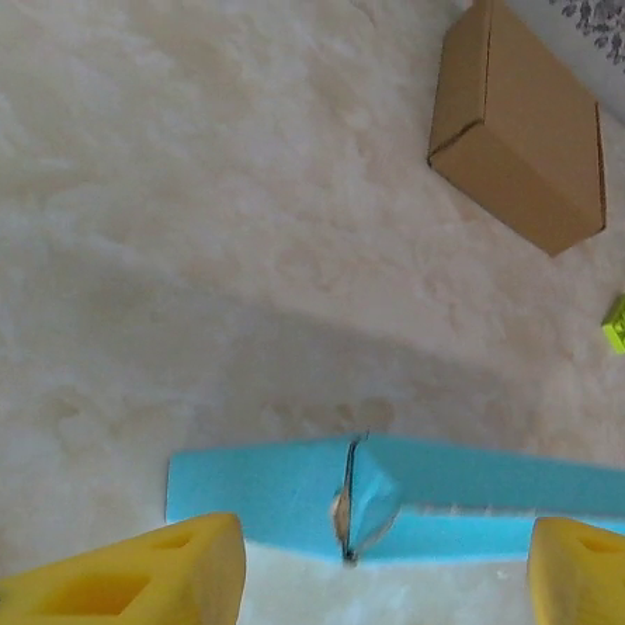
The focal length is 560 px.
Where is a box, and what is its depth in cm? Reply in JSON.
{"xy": [514, 139], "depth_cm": 38.9}
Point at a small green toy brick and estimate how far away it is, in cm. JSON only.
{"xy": [624, 322], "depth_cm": 50.3}
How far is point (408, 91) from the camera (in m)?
0.416
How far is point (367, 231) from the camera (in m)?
0.345
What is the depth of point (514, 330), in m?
0.412
